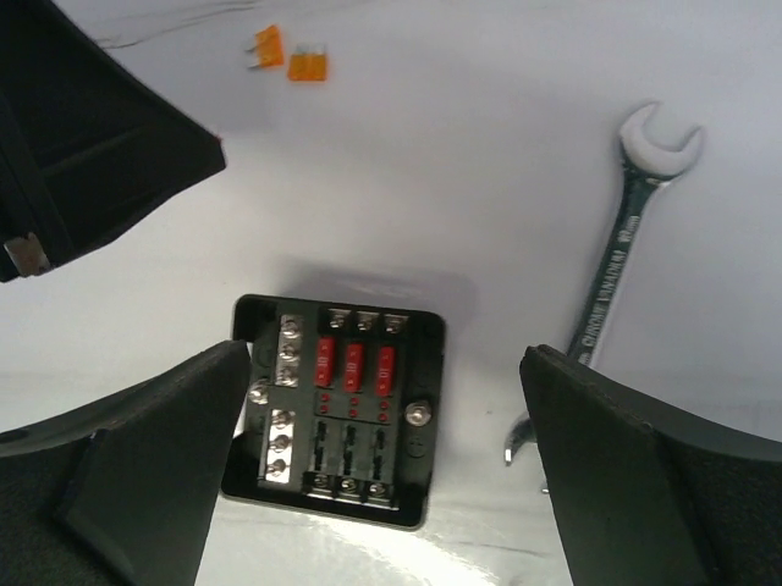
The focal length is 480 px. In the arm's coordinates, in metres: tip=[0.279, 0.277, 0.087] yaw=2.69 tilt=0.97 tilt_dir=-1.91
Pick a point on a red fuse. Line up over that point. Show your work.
Red fuse: pixel (386, 359)
Spot straight below the gripper: (398, 350)
Offset right in the picture: about -0.004 m
Offset up in the picture: about -0.004 m
Picture right, in the arm's axes = (cos(yaw), sin(yaw)) = (cos(2.69), sin(2.69)) = (-0.900, 0.436)
Picture up, in the arm's axes = (-sin(yaw), cos(yaw)) = (-0.436, -0.900)
Move = offset right * picture right + offset up * picture up = -0.004 * (-0.900, 0.436) + (-0.004) * (-0.436, -0.900) = (0.005, 0.002) m
New position = tip + move = (0.279, 0.277) + (0.005, 0.002) = (0.284, 0.279) m
Distance to move = sqrt(0.005^2 + 0.002^2) = 0.005 m
Already lined up (within 0.02 m)? 0.005 < 0.02, so yes
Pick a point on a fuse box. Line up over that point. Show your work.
Fuse box: pixel (337, 438)
Spot straight below the gripper: (398, 350)
Offset right in the picture: about -0.025 m
Offset up in the picture: about -0.037 m
Picture right, in the arm's axes = (cos(yaw), sin(yaw)) = (cos(2.69), sin(2.69)) = (-0.900, 0.436)
Picture up, in the arm's axes = (-sin(yaw), cos(yaw)) = (-0.436, -0.900)
Move = offset right * picture right + offset up * picture up = -0.025 * (-0.900, 0.436) + (-0.037) * (-0.436, -0.900) = (0.039, 0.022) m
New position = tip + move = (0.279, 0.277) + (0.039, 0.022) = (0.318, 0.299) m
Distance to move = sqrt(0.039^2 + 0.022^2) = 0.045 m
Already lined up (within 0.02 m)? 0.045 >= 0.02, so no
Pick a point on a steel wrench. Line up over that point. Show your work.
Steel wrench: pixel (653, 167)
Spot straight below the gripper: (398, 350)
Offset right in the picture: about 0.107 m
Offset up in the picture: about 0.077 m
Picture right, in the arm's axes = (cos(yaw), sin(yaw)) = (cos(2.69), sin(2.69)) = (-0.900, 0.436)
Picture up, in the arm's axes = (-sin(yaw), cos(yaw)) = (-0.436, -0.900)
Move = offset right * picture right + offset up * picture up = 0.107 * (-0.900, 0.436) + 0.077 * (-0.436, -0.900) = (-0.130, -0.023) m
New position = tip + move = (0.279, 0.277) + (-0.130, -0.023) = (0.149, 0.254) m
Distance to move = sqrt((-0.130)^2 + (-0.023)^2) = 0.132 m
Already lined up (within 0.02 m)? 0.132 >= 0.02, so no
